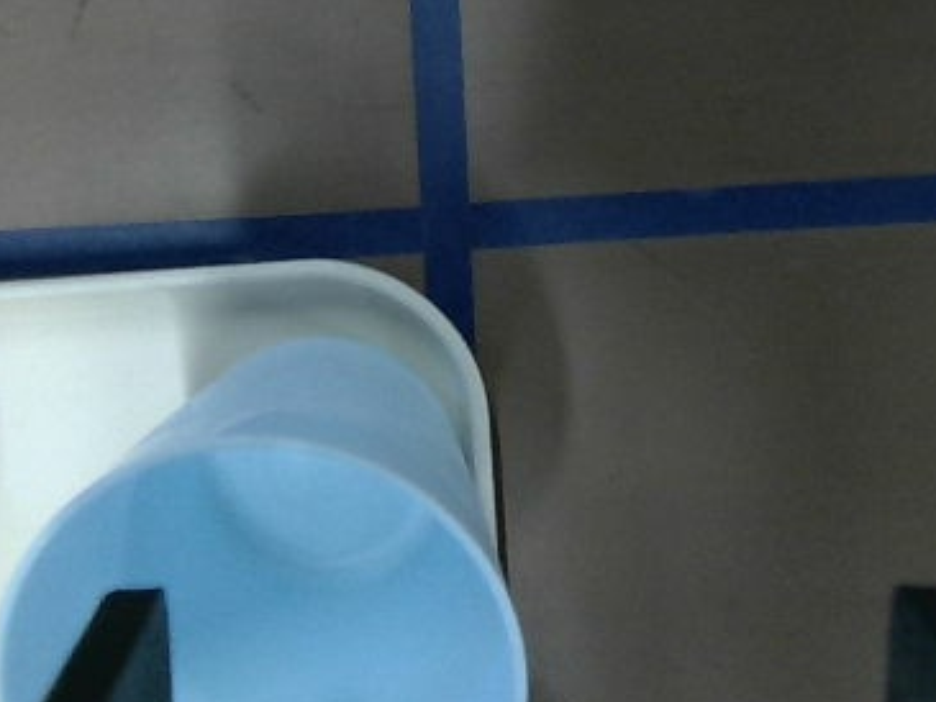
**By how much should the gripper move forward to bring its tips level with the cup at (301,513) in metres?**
about 0.088 m

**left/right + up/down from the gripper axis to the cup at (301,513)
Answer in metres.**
left by 0.044 m and down by 0.022 m

